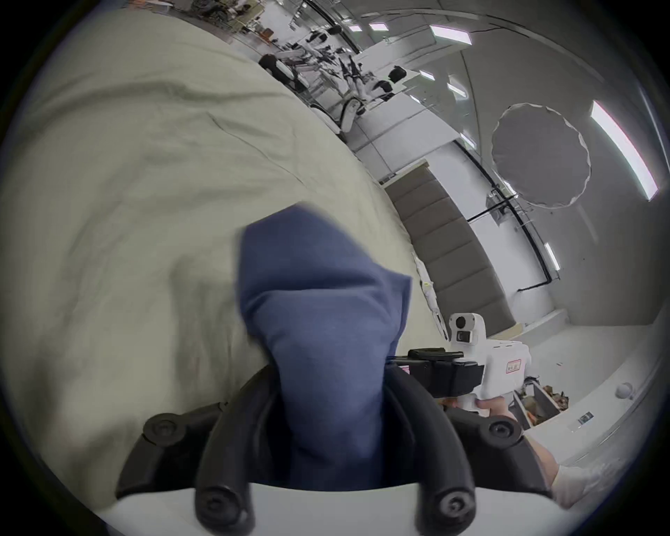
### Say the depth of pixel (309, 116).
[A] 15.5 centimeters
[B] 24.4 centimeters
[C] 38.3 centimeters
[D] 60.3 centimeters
[D] 60.3 centimeters

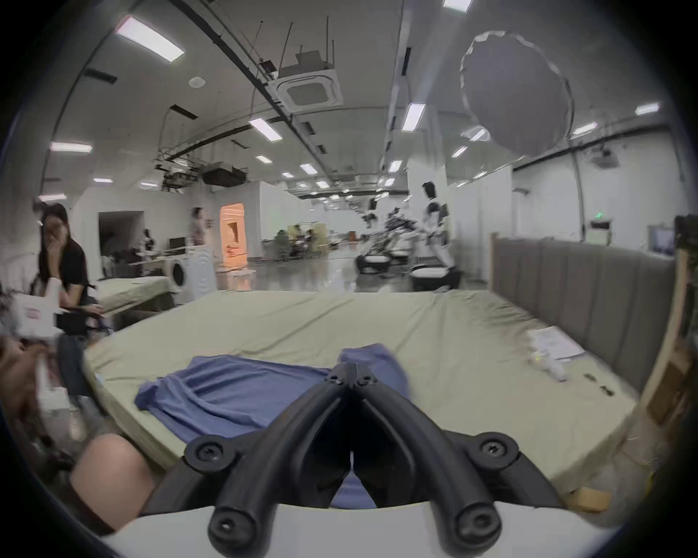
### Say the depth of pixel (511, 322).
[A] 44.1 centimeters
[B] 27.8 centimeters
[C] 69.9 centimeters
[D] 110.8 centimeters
[C] 69.9 centimeters

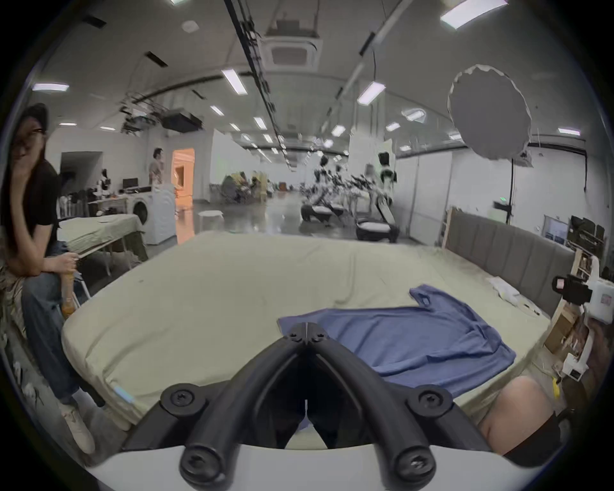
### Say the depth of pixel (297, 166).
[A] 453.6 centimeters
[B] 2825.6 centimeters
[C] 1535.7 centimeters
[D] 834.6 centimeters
[D] 834.6 centimeters

